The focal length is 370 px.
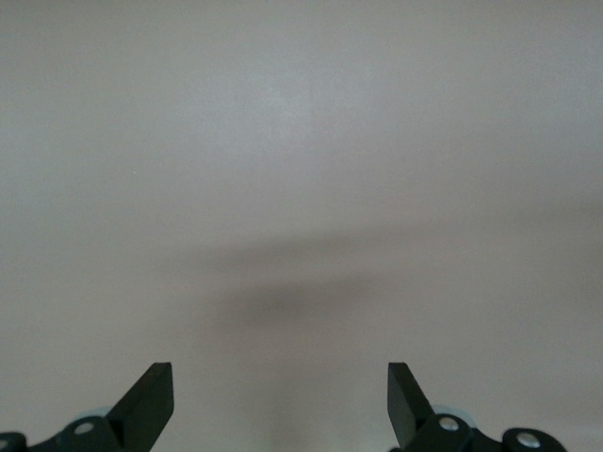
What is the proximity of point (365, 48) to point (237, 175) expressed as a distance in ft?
0.842

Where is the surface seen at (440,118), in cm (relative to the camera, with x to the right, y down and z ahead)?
(20.0, -16.5, 53.4)

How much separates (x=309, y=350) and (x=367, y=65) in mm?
447

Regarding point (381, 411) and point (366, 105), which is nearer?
point (366, 105)

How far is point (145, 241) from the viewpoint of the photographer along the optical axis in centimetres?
55.6

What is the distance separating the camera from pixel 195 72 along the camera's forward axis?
51.4 cm

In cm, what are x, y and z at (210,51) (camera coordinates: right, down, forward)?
(-13.2, -25.1, 50.9)

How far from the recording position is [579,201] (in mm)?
563

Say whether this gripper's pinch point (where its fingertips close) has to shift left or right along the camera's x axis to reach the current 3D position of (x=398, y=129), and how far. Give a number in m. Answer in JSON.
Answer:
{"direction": "right", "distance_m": 0.148}

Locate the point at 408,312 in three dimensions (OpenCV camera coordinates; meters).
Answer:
(0.168, 0.133, 0.590)

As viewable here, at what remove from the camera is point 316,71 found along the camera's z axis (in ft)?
1.698

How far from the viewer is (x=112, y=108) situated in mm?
519

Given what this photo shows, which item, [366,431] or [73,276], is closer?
[73,276]

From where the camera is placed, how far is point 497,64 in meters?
0.522

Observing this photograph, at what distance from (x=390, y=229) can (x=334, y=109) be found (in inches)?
7.78

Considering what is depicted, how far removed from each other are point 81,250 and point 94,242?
25 millimetres

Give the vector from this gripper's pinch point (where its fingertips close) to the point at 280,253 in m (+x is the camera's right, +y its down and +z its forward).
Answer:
(-0.027, -0.026, 0.401)

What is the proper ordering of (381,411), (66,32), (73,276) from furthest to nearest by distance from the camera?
(381,411)
(73,276)
(66,32)

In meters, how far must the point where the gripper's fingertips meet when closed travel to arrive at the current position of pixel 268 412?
0.517

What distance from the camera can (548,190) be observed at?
559mm

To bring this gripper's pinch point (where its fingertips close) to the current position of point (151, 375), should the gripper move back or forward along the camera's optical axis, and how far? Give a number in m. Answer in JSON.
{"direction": "back", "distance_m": 0.028}

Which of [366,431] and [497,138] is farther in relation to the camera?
[366,431]

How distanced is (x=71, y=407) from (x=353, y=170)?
0.603m

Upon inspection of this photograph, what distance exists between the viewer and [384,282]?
0.579m

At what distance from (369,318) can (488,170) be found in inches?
11.54

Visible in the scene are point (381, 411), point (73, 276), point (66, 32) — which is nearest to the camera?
point (66, 32)

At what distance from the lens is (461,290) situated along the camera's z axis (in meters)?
0.585
